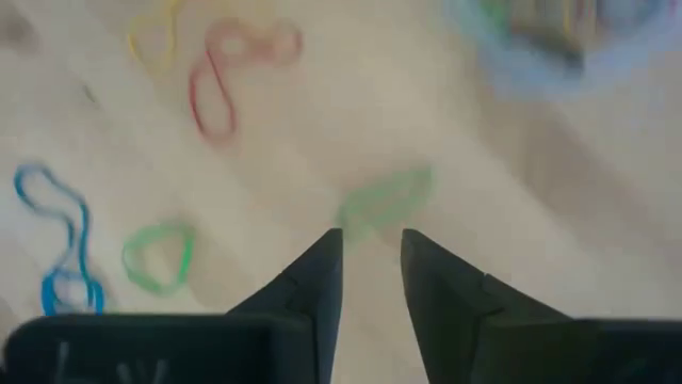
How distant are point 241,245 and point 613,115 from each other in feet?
0.877

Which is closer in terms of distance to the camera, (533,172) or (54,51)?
(533,172)

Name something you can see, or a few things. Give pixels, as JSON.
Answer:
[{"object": "green rubber band", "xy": [380, 200]}]

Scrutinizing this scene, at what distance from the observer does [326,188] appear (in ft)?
0.820

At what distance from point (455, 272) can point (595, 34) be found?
231mm

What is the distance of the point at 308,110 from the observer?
0.251 m

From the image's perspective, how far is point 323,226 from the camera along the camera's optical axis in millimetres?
251

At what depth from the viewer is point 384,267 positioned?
244 millimetres

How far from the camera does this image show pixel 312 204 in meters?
0.252

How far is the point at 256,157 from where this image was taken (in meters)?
0.259

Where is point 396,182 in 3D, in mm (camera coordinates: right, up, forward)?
(41, 7, 241)

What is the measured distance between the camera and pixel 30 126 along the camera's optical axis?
0.958ft

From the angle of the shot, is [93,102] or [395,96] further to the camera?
[93,102]

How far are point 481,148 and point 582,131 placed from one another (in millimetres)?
63

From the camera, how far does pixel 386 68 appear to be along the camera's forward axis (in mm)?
242

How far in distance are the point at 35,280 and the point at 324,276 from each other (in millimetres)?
344

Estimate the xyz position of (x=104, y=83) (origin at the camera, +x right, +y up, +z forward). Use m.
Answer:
(-0.191, 0.089, 0.280)

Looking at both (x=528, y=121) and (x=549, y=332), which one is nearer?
(x=549, y=332)
